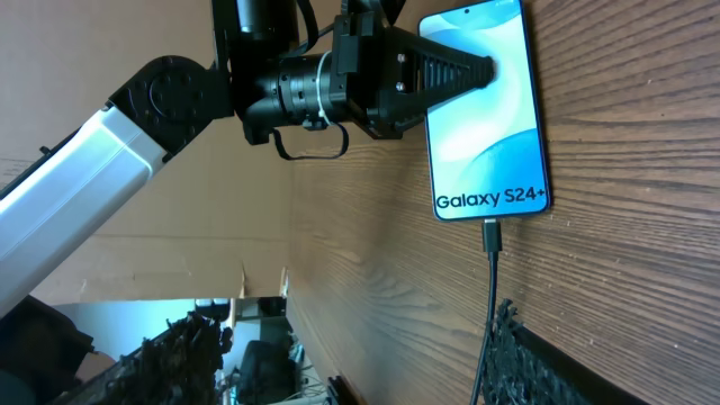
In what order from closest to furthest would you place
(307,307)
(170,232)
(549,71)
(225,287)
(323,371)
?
1. (549,71)
2. (323,371)
3. (307,307)
4. (170,232)
5. (225,287)

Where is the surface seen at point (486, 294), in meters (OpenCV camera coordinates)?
(0.104, 0.075, 0.292)

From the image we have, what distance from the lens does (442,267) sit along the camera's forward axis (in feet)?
1.14

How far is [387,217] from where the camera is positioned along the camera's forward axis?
0.46 metres

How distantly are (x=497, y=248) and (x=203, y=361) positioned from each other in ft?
0.70

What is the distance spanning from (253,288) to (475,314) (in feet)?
2.43

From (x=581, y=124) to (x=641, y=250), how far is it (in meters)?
0.08

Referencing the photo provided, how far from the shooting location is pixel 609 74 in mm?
209

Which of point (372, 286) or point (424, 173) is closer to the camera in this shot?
point (424, 173)

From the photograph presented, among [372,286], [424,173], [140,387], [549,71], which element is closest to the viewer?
[140,387]

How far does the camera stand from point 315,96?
275mm

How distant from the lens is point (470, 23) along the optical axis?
262mm

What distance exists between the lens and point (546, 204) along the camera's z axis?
0.24 metres

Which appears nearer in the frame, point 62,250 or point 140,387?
point 140,387

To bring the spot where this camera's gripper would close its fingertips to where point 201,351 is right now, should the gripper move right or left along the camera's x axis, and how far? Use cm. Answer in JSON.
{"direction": "left", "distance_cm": 3.5}

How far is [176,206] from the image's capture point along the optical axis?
2.722 feet

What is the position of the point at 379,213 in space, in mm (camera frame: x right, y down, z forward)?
(30, 16, 476)

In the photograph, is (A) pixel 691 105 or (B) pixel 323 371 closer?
(A) pixel 691 105

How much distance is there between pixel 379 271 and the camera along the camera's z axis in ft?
1.53

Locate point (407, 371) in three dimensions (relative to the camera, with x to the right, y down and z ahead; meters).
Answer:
(0.055, 0.184, 0.393)

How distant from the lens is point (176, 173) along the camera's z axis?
32.26 inches

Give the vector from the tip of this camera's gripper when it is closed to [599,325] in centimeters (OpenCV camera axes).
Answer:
(14.0, 3.7, 11.4)

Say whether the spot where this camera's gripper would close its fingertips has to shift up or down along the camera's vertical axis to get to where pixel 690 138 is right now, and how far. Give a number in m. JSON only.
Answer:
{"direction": "up", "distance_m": 0.065}

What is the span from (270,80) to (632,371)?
0.30m

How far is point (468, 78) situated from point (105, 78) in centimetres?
78.0

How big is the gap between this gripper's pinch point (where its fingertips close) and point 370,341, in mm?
415

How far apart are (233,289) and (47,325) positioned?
0.62m
